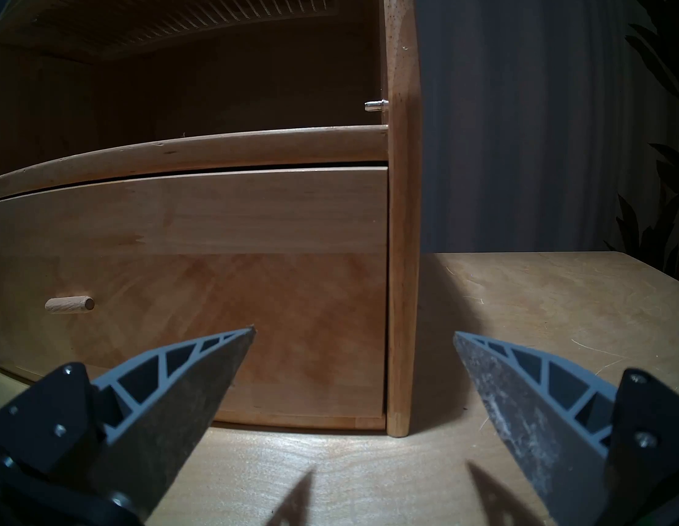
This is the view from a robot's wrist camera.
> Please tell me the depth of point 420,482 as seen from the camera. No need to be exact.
0.14 m
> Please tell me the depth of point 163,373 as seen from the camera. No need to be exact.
0.07 m
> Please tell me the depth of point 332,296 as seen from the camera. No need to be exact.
0.14 m
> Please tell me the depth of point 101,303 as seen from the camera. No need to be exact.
0.15 m
